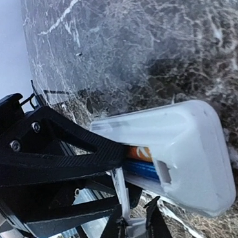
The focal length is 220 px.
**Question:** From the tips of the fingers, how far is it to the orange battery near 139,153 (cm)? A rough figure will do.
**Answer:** 3

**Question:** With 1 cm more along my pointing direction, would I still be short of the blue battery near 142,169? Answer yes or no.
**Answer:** Yes.

